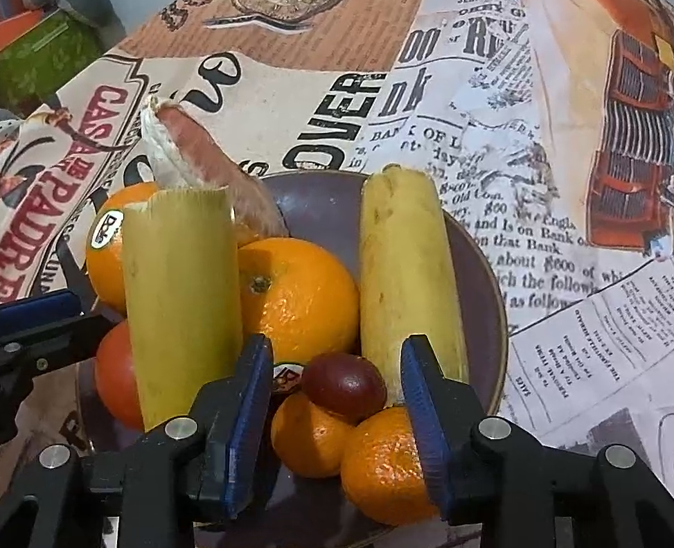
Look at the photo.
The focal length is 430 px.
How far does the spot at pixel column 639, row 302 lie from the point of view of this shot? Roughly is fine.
0.17 metres

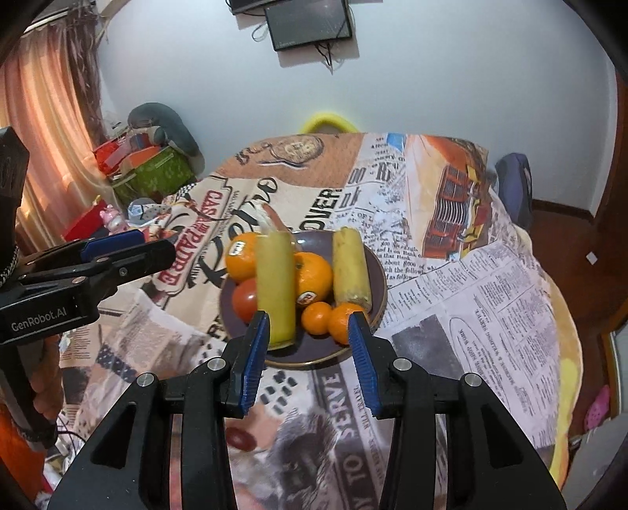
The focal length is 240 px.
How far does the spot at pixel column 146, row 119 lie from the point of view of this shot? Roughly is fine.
1.13 metres

